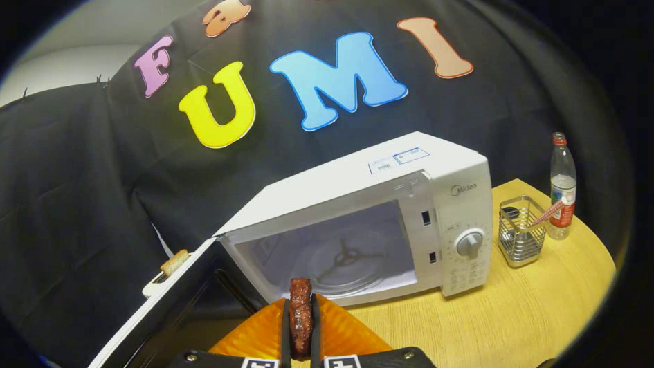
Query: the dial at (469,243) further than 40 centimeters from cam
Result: No
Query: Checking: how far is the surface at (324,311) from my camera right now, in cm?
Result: Approx. 10.6 centimeters
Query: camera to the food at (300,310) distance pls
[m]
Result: Approx. 0.101 meters
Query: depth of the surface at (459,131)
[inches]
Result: Approx. 22.9 inches
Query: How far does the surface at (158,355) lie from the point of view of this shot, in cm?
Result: Approx. 10.4 centimeters
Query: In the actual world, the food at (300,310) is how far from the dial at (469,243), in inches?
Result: Approx. 9.0 inches
